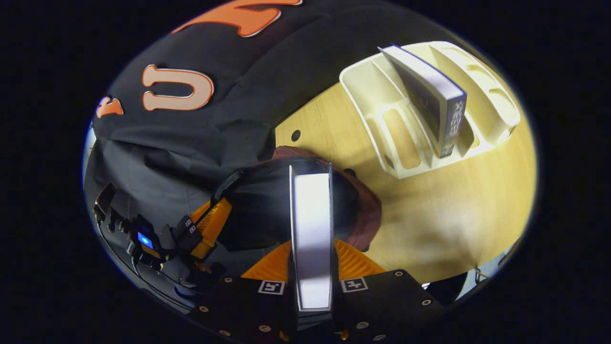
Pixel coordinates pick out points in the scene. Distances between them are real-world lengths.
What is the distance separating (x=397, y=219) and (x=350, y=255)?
0.27 m

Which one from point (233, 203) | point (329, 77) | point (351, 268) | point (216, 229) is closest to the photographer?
point (351, 268)

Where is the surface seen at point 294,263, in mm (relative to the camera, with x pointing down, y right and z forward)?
(75, -9, 100)

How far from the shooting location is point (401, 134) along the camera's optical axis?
31.5cm

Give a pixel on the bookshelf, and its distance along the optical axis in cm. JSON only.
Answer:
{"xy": [406, 143], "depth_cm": 30.5}

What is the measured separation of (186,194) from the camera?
22.57 inches

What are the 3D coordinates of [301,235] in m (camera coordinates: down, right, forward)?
(0.060, -0.005, 0.128)

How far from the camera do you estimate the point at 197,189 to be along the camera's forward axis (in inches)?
23.32

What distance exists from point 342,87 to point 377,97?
246 mm

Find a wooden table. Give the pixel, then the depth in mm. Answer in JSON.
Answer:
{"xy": [429, 225], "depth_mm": 240}

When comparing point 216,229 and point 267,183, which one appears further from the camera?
point 267,183

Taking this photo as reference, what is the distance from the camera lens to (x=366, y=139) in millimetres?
400

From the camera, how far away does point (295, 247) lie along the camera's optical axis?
12.2 centimetres

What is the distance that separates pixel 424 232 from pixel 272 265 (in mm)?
331

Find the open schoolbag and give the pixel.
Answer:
(363, 210)

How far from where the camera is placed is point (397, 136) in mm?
322

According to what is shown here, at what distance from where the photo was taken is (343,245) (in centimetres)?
12.2

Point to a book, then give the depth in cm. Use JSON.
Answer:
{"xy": [311, 225], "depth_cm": 13.0}

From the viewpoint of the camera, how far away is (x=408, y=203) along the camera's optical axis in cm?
29.0

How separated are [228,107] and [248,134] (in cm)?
23.3

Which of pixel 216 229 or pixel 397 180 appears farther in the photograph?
pixel 397 180
